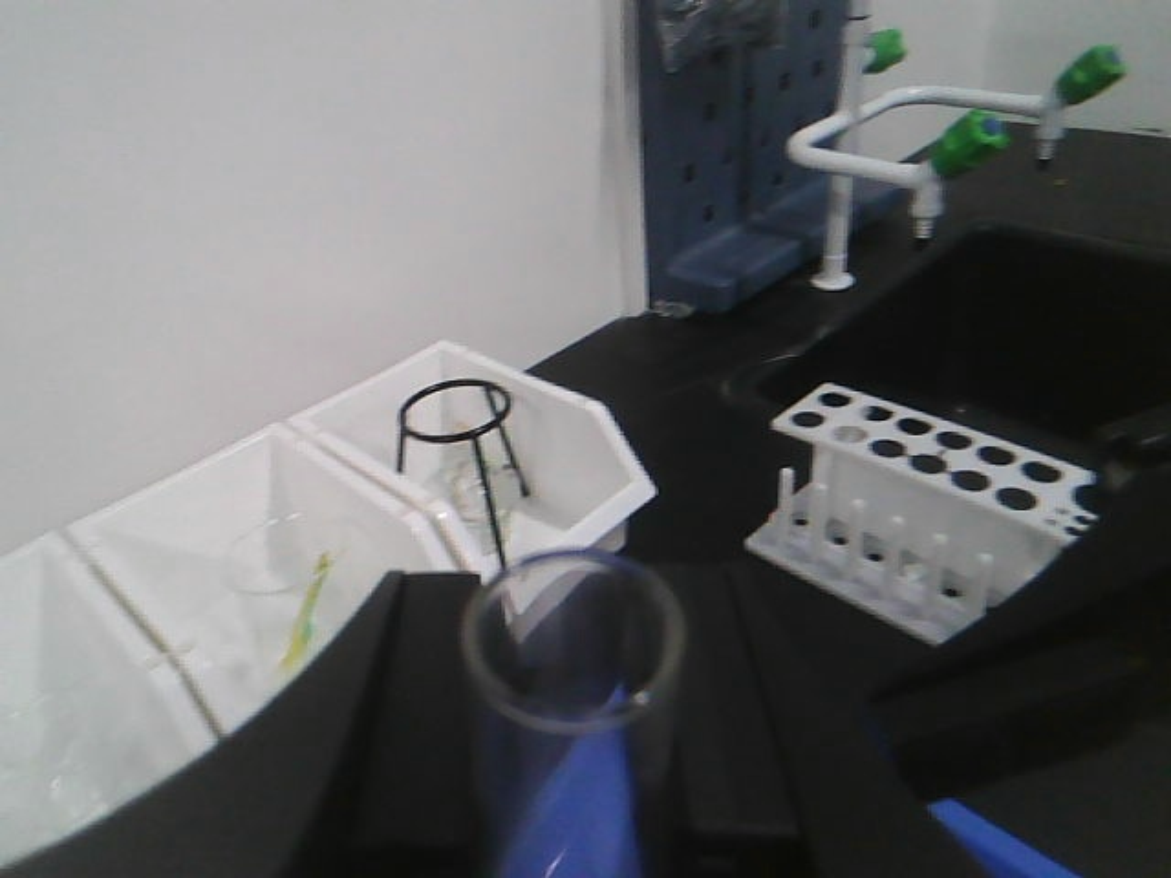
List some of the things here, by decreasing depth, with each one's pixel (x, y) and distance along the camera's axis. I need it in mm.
black sink: [1042, 341]; 1079 mm
blue pegboard: [729, 216]; 1067 mm
white lab faucet: [827, 145]; 947 mm
white plastic bin: [584, 480]; 689 mm
black wire ring: [500, 399]; 678 mm
white plastic bin: [249, 558]; 662 mm
yellow plastic stick: [302, 630]; 599 mm
white test tube rack: [924, 524]; 576 mm
white plastic bin: [94, 714]; 561 mm

